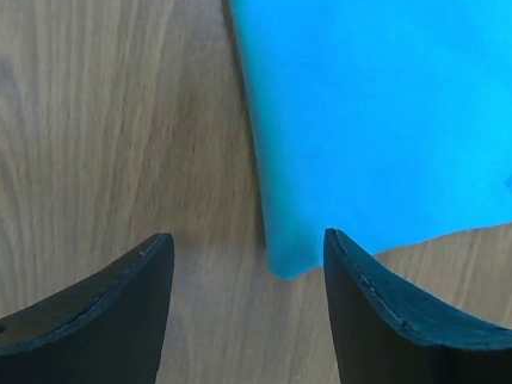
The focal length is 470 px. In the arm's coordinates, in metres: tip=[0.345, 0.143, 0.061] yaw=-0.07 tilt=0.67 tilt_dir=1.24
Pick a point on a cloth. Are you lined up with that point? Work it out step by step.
Cloth: at (443, 41)
Spot straight below the gripper: (232, 211)
Gap right in the image ≈ 0.074 m
Gap up in the image ≈ 0.061 m
Image right, in the arm's axes = (cos(yaw), sin(yaw)) = (cos(-0.07), sin(-0.07)) = (0.998, -0.070)
Image up, in the arm's axes = (-sin(yaw), cos(yaw)) = (0.070, 0.998)
Move = gap right × image right + gap up × image up = 0.074 × (0.998, -0.070) + 0.061 × (0.070, 0.998) = (0.078, 0.056) m
New position = tip + move = (0.345, 0.143) + (0.078, 0.056) = (0.423, 0.199) m
Length of the move = √(0.078² + 0.056²) = 0.096 m
Lined up (within 0.02 m)? 0.096 ≥ 0.02, so no
